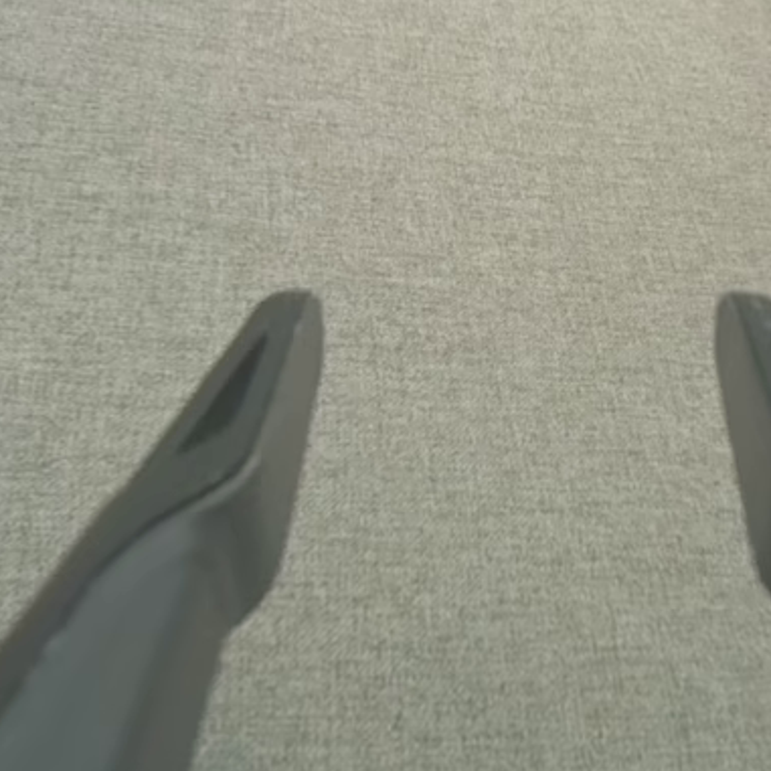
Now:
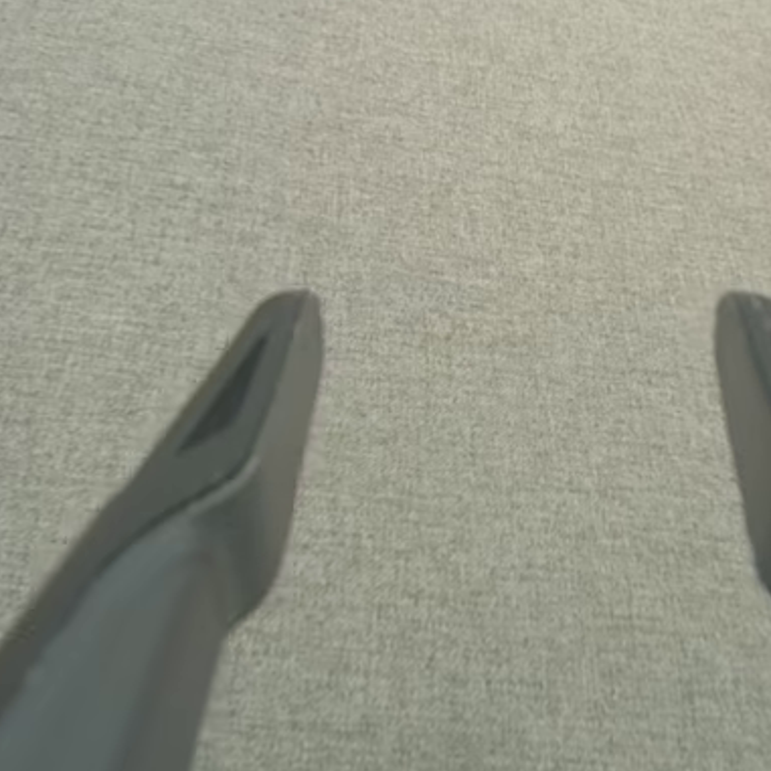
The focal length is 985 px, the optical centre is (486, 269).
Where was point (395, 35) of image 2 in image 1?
[325, 7]
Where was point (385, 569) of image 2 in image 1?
[342, 620]
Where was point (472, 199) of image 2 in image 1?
[418, 187]
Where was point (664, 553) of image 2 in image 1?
[648, 572]
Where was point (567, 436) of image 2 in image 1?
[535, 448]
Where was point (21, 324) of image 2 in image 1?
out of view
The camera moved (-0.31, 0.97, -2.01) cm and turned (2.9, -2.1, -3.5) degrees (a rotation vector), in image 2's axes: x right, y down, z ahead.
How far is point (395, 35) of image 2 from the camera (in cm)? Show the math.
Match in image 1: (325, 7)
Lens distortion: small
Corrected for the turn = (325, 7) rotated by (-2.9, 2.1, 3.5) degrees = (378, 53)
Parallax in y = 53 - 35 = 18 px
Pixels from centre = 53 - 269 = -216 px
Depth = (focal length × move down - pixels from centre × move ahead) / parallax = (985 × 0.97 - (-216) × (-2.01)) / 18 = (955.45 - 434.16) / 18 = 521.29 / 18 = 29.0 cm
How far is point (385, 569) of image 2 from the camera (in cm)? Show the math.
Match in image 1: (342, 620)
Lens distortion: small
Corrected for the turn = (342, 620) rotated by (-2.9, 2.1, 3.5) degrees = (353, 667)
Parallax in y = 667 - 569 = 98 px
Pixels from centre = 667 - 269 = 398 px
Depth = (focal length × move down - pixels from centre × move ahead) / parallax = (985 × 0.97 - 398 × (-2.01)) / 98 = (955.45 - (-799.98)) / 98 = 1755.43 / 98 = 17.9 cm
